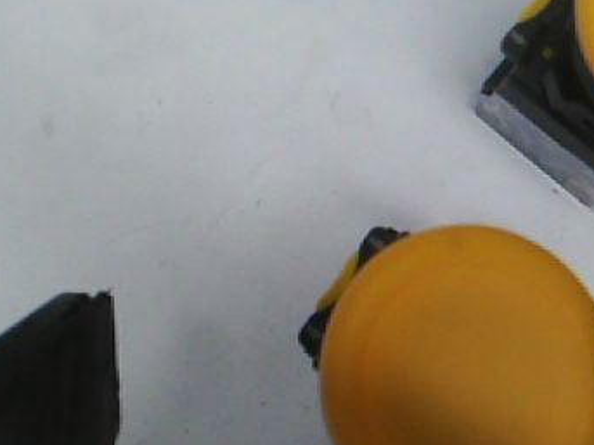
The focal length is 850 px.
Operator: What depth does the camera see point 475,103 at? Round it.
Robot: 19 centimetres
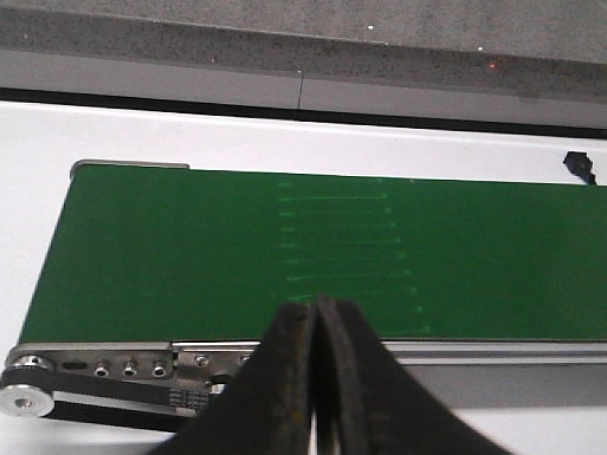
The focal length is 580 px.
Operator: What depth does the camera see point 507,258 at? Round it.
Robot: 39 centimetres
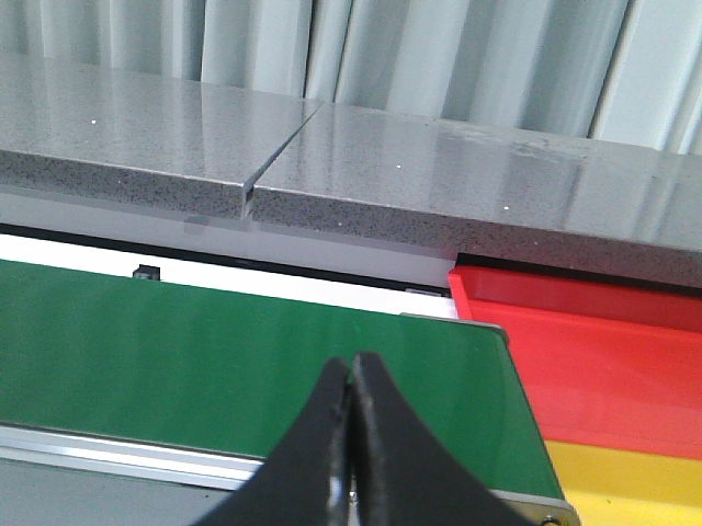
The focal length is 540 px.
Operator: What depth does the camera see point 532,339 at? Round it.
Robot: 52 centimetres
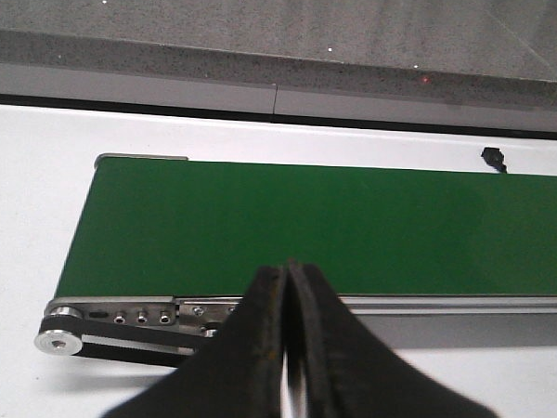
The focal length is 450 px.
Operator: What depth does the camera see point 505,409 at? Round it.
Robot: 35 centimetres
